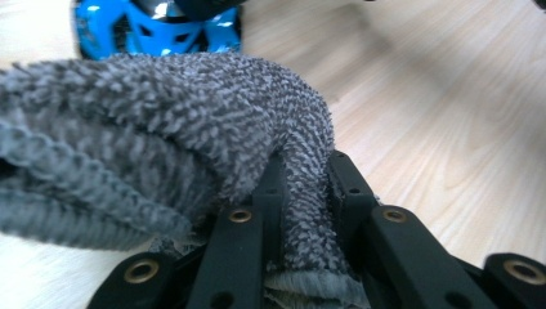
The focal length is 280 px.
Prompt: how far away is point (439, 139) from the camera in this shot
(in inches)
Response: roughly 6.9 inches

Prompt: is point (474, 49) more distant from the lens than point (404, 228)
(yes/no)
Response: yes

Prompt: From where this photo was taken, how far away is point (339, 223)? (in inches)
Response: roughly 3.0 inches

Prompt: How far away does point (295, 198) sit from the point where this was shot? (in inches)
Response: roughly 3.3 inches

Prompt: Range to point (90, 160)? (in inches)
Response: roughly 2.1 inches

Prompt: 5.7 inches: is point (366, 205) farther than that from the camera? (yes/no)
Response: no

